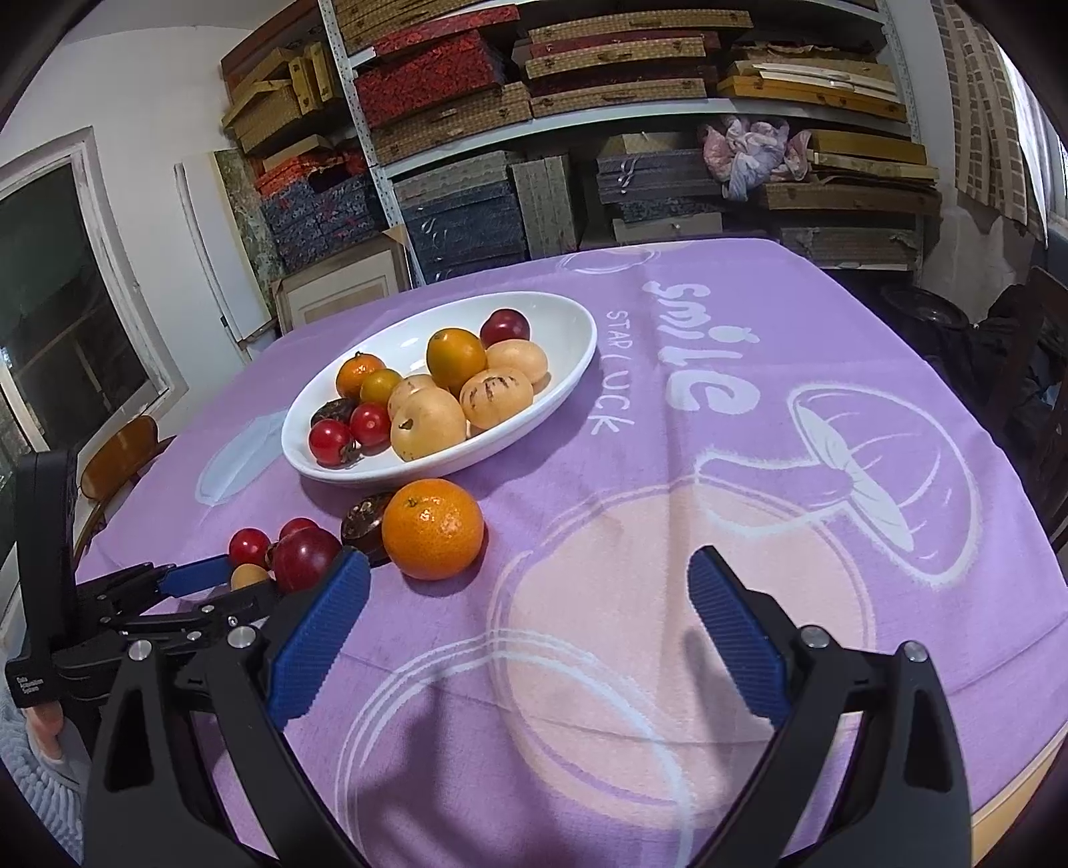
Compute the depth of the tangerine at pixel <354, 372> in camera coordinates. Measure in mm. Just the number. 311
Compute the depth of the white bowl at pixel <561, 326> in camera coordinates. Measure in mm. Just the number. 320
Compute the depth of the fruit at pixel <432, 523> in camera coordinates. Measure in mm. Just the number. 168
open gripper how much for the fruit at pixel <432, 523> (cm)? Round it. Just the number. 5
